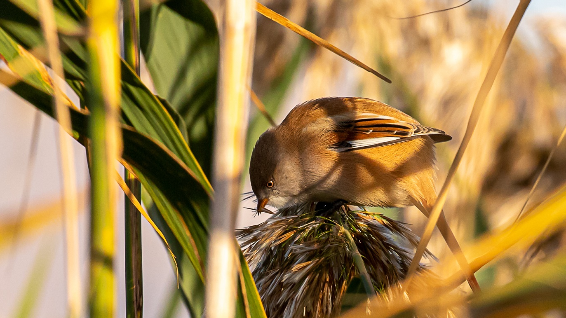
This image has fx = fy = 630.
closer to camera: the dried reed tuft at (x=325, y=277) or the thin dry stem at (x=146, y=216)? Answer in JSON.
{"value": "thin dry stem"}
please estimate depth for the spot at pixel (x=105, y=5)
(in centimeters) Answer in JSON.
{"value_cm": 19.4}
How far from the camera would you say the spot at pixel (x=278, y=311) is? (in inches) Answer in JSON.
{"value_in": 11.7}
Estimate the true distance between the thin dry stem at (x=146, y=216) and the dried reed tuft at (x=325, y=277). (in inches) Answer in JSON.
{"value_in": 3.7}
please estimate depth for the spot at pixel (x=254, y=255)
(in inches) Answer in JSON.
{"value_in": 12.3}
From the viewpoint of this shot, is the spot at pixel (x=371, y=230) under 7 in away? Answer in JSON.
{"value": false}
